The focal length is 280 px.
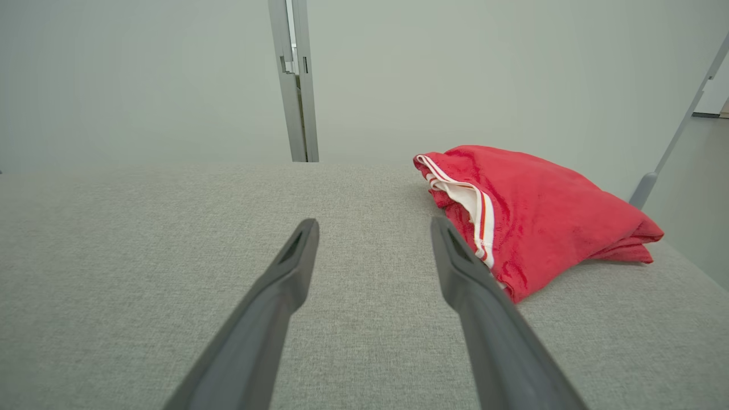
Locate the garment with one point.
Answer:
(536, 217)

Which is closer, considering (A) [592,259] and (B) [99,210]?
(A) [592,259]

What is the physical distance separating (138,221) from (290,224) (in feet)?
0.567

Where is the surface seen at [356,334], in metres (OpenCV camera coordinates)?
(-0.004, 0.095, 0.204)

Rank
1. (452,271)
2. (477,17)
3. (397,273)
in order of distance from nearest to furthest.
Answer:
(452,271) → (397,273) → (477,17)

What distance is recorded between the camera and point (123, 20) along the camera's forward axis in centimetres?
60.9

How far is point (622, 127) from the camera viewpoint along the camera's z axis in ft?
2.334

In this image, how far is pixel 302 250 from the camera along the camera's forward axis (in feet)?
0.291

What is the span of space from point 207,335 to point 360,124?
61.9 centimetres

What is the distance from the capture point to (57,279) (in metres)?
0.239

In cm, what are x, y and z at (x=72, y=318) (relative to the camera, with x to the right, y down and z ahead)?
(-22.7, 8.9, 20.8)

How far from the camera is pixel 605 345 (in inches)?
7.93

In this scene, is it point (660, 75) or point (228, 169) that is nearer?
point (228, 169)

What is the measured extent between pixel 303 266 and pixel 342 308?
149mm

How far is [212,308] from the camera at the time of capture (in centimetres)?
21.9

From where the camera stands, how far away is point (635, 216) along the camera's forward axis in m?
0.257

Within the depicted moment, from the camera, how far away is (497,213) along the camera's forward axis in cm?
24.8

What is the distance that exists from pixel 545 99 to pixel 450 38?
0.947 feet
